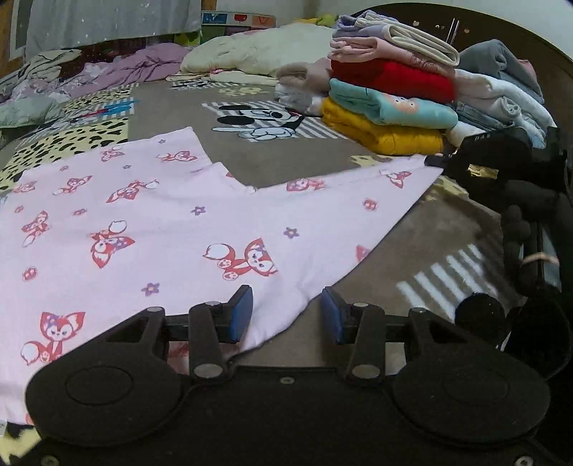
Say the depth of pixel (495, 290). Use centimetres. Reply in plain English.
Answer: That's 18.7cm.
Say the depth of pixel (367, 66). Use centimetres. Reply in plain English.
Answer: That's 34.9cm.
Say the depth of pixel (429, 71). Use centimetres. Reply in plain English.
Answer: That's 34.1cm.
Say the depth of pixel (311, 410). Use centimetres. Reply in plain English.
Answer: That's 4.8cm.
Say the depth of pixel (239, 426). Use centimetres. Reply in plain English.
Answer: That's 4.3cm.
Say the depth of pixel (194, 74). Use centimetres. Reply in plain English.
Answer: That's 95.2cm.
